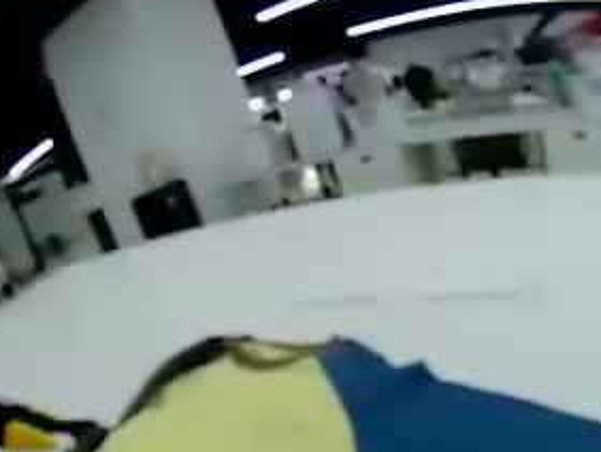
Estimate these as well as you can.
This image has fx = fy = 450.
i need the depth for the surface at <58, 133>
It's roughly 329.9 centimeters from the lens.
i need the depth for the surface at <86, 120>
It's roughly 315.0 centimeters from the lens.
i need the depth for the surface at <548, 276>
It's roughly 48.5 centimeters from the lens.
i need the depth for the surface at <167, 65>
It's roughly 296.1 centimeters from the lens.
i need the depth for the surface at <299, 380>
It's roughly 39.9 centimeters from the lens.
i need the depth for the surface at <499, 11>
It's roughly 551.7 centimeters from the lens.
